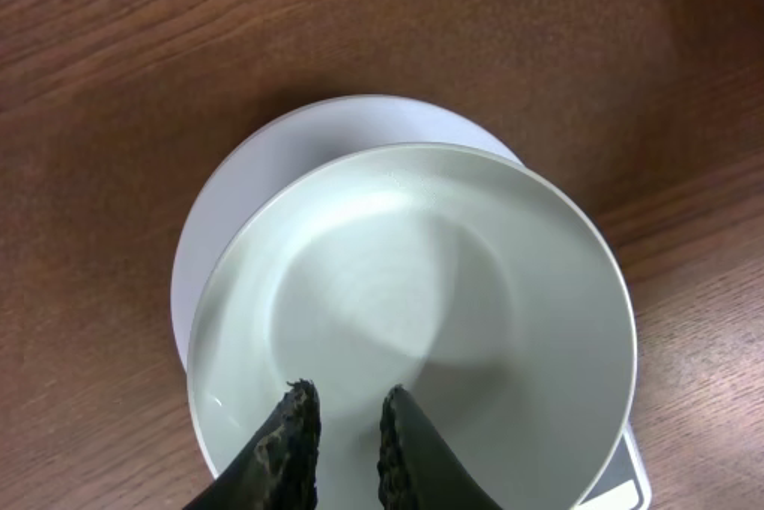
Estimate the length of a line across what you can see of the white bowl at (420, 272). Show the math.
Real size: about 11.6 cm
Edge pixels: (193, 326), (633, 326)
Size in the image = 633 - 193 = 440 px
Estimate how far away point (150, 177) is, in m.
0.200
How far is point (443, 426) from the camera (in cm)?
17.3
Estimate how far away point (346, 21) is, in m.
0.202
